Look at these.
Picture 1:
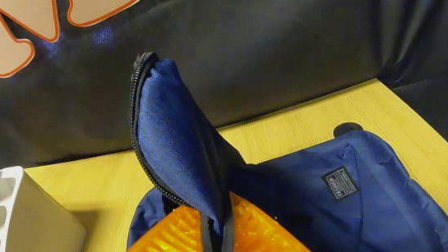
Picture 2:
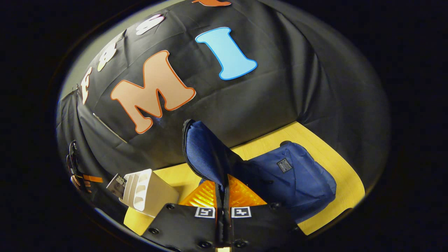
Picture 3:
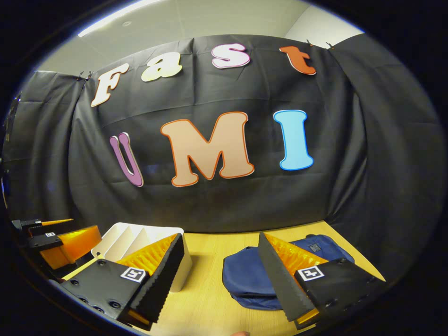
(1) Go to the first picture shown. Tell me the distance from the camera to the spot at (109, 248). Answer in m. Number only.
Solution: 0.391
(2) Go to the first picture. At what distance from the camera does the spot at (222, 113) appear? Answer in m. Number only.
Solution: 0.529
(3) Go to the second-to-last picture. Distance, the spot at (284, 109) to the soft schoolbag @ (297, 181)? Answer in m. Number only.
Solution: 0.367
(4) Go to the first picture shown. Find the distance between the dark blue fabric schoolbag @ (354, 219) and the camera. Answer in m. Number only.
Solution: 0.252
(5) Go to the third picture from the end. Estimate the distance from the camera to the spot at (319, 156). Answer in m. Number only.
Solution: 0.336
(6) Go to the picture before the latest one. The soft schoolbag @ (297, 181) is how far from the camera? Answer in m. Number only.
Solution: 0.210
